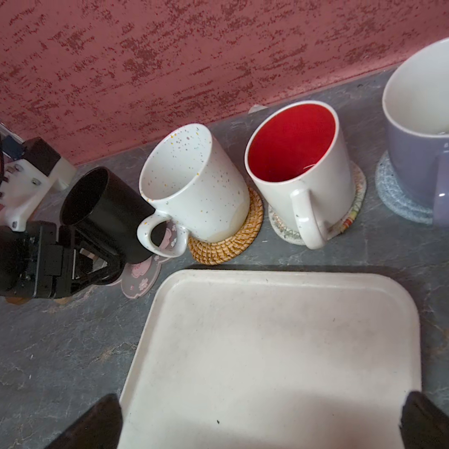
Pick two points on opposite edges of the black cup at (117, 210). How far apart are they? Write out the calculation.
Real size ~ 7.0 cm
Edge pixels: (99, 242), (131, 188)
Apparent size = sqrt((131 - 99)**2 + (242 - 188)**2) = 63 px
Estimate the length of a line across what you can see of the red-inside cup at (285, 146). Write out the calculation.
Real size ~ 8.2 cm
Edge pixels: (252, 173), (330, 111)
Apparent size = sqrt((330 - 252)**2 + (173 - 111)**2) = 100 px
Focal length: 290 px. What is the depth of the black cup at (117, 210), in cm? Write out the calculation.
Distance from the camera = focal length * real size / apparent size = 290 * 7.0 / 63 = 32.2 cm
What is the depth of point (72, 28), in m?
0.405
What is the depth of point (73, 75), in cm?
47.4
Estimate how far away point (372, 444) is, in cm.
19.8
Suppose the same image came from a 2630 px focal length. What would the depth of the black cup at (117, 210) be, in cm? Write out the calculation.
Distance from the camera = focal length * real size / apparent size = 2630 * 7.0 / 63 = 292.2 cm
